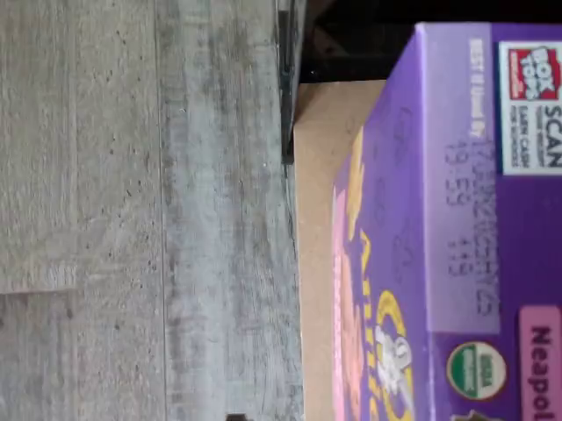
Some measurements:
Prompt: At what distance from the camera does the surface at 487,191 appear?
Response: ~0.095 m

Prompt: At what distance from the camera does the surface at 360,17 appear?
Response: ~0.248 m

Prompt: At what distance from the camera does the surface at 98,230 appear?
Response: ~0.364 m

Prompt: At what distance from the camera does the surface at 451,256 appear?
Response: ~0.095 m

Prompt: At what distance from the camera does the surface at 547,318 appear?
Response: ~0.093 m

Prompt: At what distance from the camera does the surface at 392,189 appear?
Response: ~0.121 m

